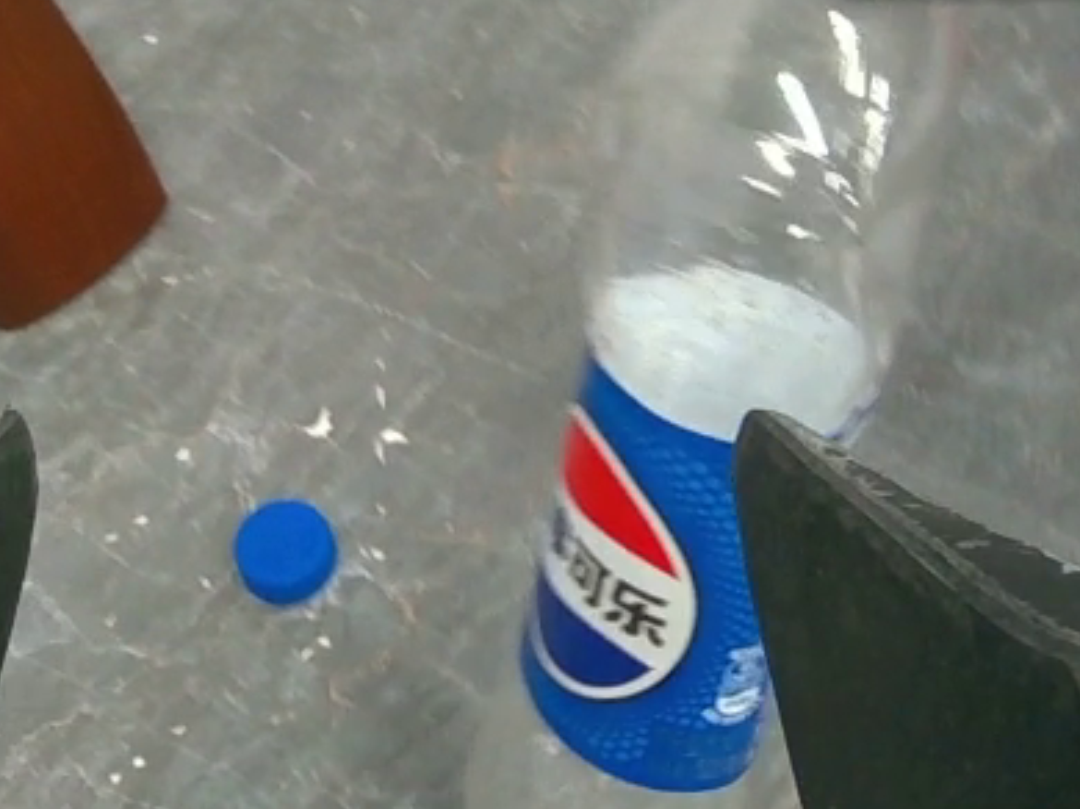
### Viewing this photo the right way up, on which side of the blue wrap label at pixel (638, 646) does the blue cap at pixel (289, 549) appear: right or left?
Left.

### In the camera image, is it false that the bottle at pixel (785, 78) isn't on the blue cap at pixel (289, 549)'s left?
No.

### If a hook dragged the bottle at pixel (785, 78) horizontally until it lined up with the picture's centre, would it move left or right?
Left.

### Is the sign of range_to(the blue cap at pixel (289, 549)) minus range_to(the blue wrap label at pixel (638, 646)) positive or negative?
Positive.

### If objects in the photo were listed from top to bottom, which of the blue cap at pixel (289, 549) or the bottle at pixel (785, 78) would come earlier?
The bottle.

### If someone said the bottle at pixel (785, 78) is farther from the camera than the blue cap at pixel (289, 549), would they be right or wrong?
Wrong.

